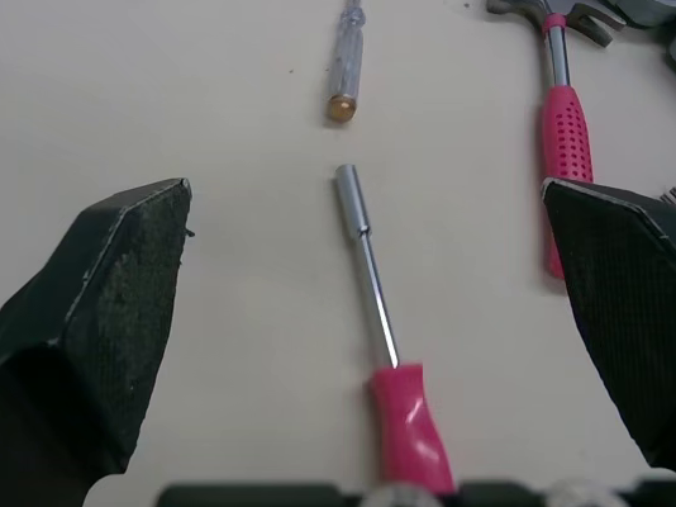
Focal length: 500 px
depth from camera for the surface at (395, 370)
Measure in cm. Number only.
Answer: 17.1
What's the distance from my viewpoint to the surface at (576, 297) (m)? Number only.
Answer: 0.084
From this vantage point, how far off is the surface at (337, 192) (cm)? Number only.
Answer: 21.1
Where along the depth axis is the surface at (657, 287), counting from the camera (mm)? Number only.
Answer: 65
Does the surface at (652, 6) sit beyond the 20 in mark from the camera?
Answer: No.
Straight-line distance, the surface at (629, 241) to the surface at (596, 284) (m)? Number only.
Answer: 0.011
